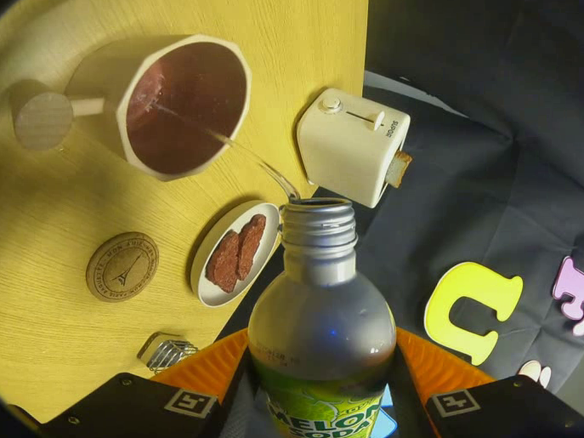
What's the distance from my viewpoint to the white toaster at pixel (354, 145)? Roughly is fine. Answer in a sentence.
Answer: The white toaster at pixel (354, 145) sits about 39 cm away.
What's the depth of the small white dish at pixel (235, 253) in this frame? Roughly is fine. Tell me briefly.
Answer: Approximately 43 cm.
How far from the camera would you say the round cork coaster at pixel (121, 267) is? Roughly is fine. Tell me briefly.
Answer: Estimated at 25 cm.
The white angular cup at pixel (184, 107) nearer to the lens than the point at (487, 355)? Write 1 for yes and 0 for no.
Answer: 1
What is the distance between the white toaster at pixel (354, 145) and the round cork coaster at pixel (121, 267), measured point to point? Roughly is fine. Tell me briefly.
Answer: Roughly 36 cm.
